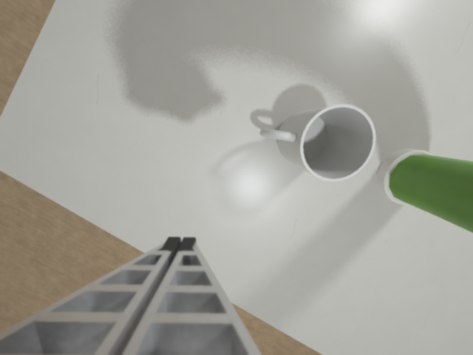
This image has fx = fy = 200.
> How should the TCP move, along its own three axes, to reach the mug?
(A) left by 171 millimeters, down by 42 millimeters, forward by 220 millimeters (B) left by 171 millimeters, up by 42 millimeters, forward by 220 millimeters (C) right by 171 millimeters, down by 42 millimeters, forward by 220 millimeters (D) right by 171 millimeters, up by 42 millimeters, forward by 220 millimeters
(D)
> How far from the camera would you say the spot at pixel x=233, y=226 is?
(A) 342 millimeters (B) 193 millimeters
(A)
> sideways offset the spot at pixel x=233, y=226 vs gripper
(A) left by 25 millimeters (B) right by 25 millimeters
(B)
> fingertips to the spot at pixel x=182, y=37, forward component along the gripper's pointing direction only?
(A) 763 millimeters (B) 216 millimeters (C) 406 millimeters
(B)
